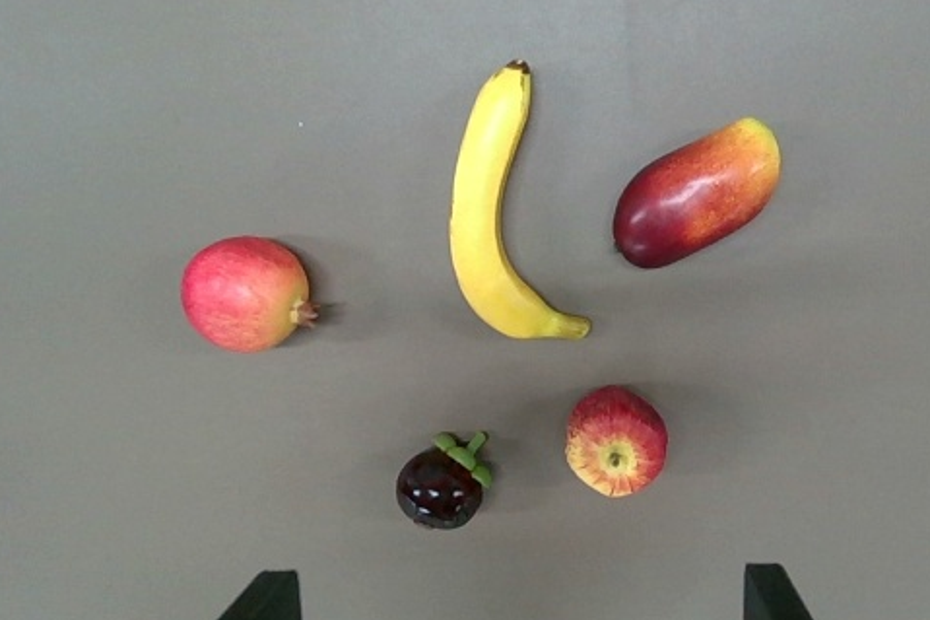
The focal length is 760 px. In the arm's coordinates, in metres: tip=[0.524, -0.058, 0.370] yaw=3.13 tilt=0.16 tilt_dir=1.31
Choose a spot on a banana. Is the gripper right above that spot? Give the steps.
Banana: pixel (498, 292)
Going straight down, the gripper lands at: (582, 256)
Gap right in the image ~ -0.056 m
Gap up in the image ~ -0.018 m
Image right, in the arm's axes = (cos(yaw), sin(yaw)) = (cos(3.13), sin(3.13)) = (-1.000, 0.012)
Image up, in the arm's axes = (-sin(yaw), cos(yaw)) = (-0.012, -1.000)
Move = gap right * image right + gap up * image up = -0.056 * (-1.000, 0.012) + (-0.018) * (-0.012, -1.000) = (0.056, 0.017) m
Goal = tip + move = (0.524, -0.058) + (0.056, 0.017) = (0.580, -0.041) m
Length of the move = sqrt(0.056**2 + 0.017**2) = 0.059 m
Lined up (within 0.02 m)? 0.059 >= 0.02, so no
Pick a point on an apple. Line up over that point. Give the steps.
Apple: pixel (618, 436)
Going straight down, the gripper lands at: (582, 256)
Gap right in the image ~ 0.024 m
Gap up in the image ~ -0.115 m
Image right, in the arm's axes = (cos(yaw), sin(yaw)) = (cos(3.13), sin(3.13)) = (-1.000, 0.012)
Image up, in the arm's axes = (-sin(yaw), cos(yaw)) = (-0.012, -1.000)
Move = gap right * image right + gap up * image up = 0.024 * (-1.000, 0.012) + (-0.115) * (-0.012, -1.000) = (-0.023, 0.115) m
Goal = tip + move = (0.524, -0.058) + (-0.023, 0.115) = (0.501, 0.057) m
Length of the move = sqrt((-0.023)**2 + 0.115**2) = 0.117 m
Lined up to begin with (within 0.02 m)? 0.117 >= 0.02, so no
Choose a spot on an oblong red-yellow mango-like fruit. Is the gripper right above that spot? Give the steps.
Oblong red-yellow mango-like fruit: pixel (699, 193)
Going straight down, the gripper lands at: (582, 256)
Gap right in the image ~ 0.075 m
Gap up in the image ~ 0.049 m
Image right, in the arm's axes = (cos(yaw), sin(yaw)) = (cos(3.13), sin(3.13)) = (-1.000, 0.012)
Image up, in the arm's axes = (-sin(yaw), cos(yaw)) = (-0.012, -1.000)
Move = gap right * image right + gap up * image up = 0.075 * (-1.000, 0.012) + 0.049 * (-0.012, -1.000) = (-0.076, -0.048) m
Goal = tip + move = (0.524, -0.058) + (-0.076, -0.048) = (0.448, -0.106) m
Length of the move = sqrt((-0.076)**2 + (-0.048)**2) = 0.090 m
Lined up (within 0.02 m)? 0.090 >= 0.02, so no
